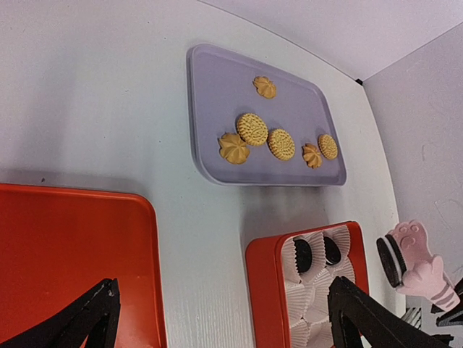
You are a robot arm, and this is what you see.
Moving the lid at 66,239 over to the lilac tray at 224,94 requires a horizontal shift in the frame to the right.
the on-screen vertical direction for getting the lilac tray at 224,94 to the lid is down
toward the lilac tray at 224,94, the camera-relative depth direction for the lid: farther
